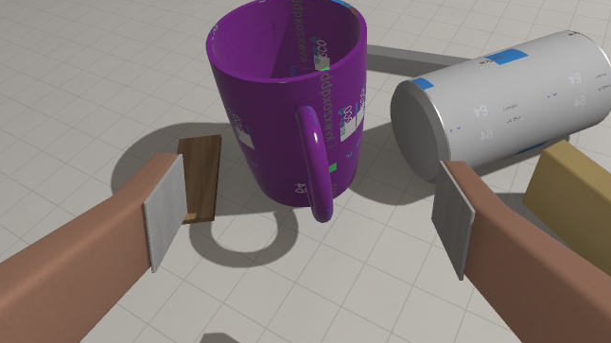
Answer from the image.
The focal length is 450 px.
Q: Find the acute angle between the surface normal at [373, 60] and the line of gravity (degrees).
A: 90 deg.
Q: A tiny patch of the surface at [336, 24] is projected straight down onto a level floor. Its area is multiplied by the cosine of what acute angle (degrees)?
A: 89 deg.
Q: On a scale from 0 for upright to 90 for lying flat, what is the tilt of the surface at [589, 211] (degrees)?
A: 0 deg.
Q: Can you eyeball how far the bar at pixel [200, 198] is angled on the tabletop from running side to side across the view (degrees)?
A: 86 deg.
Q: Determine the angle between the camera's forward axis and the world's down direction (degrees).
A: 41 deg.
